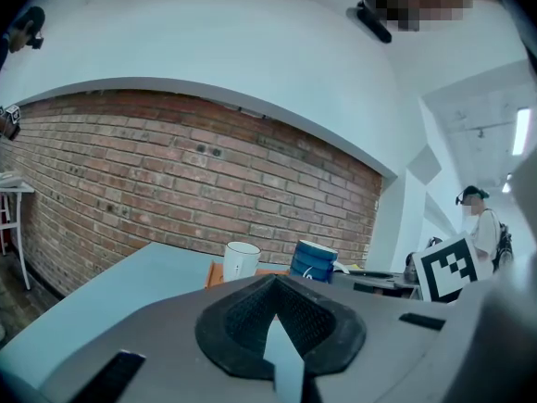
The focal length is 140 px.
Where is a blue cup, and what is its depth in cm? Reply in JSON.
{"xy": [314, 262], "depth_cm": 19.8}
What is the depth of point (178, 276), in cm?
34.1
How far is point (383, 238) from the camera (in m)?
0.76
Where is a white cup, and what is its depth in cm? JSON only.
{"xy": [241, 259], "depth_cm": 25.5}
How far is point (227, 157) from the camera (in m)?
0.57
